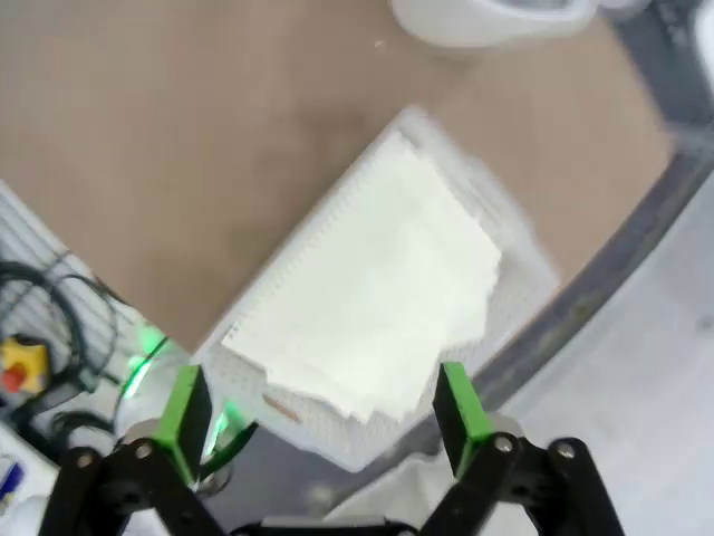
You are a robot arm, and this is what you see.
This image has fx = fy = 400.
Say the depth of the paper seen at 379,279. Answer: 37.9 centimetres.
From the camera, how far is the spot at 616,53? Answer: 34.4 centimetres.
How far off is the paper seen at 379,279 from the spot at 684,463? Answer: 140.5 centimetres.
Checking: how far is the spot at 452,235 from the spot at 193,332? Answer: 28.1 centimetres.
is the camera less than 90 centimetres away from the spot at 452,235
Yes or no? Answer: Yes.
the spot at 684,463 vs the spot at 264,370, which is further away Answer: The spot at 684,463.
Out of the spot at 465,346 and the spot at 650,407, which is closer in? Answer: The spot at 465,346.
